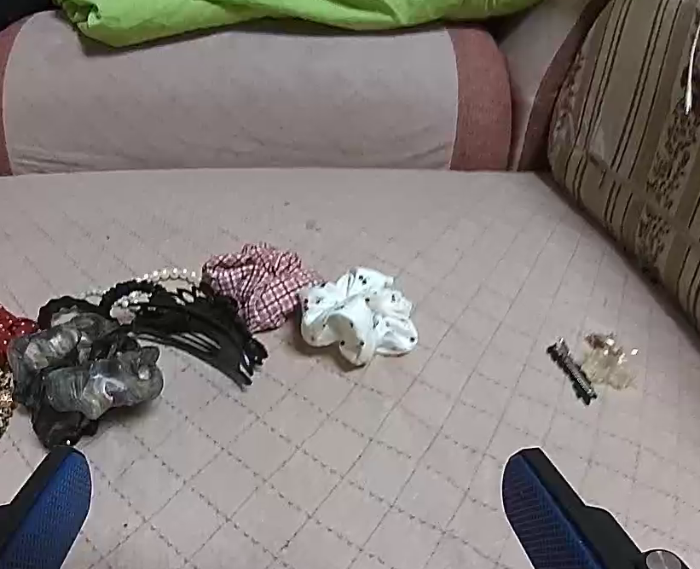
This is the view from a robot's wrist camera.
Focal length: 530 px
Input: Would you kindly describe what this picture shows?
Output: Several hair accessories lie on a pale quilted sofa seat, with the two dark blue tips of a gripper visible at the bottom.
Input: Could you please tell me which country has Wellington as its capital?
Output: New Zealand
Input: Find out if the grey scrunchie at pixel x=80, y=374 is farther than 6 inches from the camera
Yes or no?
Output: Yes.
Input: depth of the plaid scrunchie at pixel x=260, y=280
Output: 15.7 inches.
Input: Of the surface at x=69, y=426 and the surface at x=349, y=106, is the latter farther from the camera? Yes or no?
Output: Yes.
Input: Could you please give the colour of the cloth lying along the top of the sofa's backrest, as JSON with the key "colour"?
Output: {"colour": "bright green"}
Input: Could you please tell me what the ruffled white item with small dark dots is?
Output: A scrunchie
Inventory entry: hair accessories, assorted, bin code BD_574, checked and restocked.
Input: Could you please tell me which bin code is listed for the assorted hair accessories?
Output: The bin code listed is BD_574.
